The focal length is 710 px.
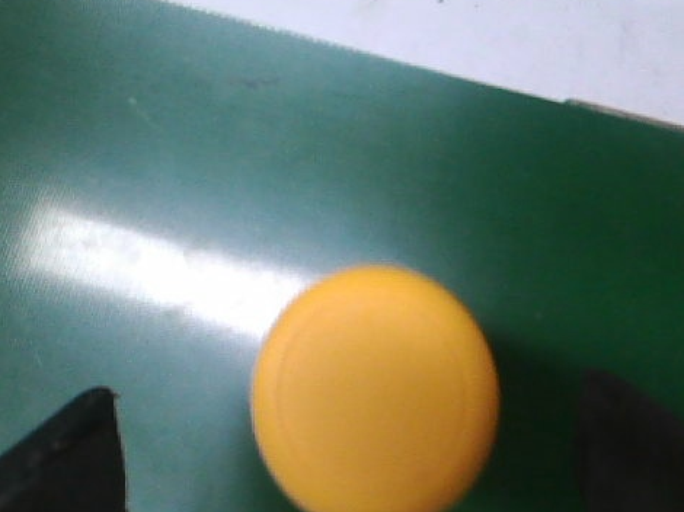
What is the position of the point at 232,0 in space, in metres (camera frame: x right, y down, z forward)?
(-0.043, -0.099, 0.278)

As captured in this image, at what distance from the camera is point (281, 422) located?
0.356ft

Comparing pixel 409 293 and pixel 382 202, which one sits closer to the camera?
pixel 409 293

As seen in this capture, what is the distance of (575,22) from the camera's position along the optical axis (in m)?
0.264

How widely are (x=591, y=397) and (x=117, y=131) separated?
0.146m

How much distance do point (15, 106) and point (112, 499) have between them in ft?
0.445

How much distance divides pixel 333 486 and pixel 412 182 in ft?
0.332

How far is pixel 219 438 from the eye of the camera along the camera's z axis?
0.604 ft

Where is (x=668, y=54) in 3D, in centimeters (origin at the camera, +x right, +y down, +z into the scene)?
(11.7, -7.2, 25.8)

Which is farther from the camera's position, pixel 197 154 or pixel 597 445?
pixel 197 154

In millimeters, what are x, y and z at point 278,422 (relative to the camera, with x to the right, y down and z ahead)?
(-10, 25, 109)

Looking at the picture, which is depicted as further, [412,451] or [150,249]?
[150,249]

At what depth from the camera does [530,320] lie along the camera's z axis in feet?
0.595

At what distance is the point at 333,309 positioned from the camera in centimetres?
11.1

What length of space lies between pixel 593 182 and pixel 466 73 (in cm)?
9.5

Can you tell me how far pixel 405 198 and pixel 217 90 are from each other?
6.1 cm

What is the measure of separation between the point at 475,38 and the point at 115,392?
17.7cm

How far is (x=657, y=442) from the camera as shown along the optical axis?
91 mm

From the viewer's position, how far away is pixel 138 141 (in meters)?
0.198

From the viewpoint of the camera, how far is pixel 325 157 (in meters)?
0.193

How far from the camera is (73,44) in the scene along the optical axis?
20.5 centimetres
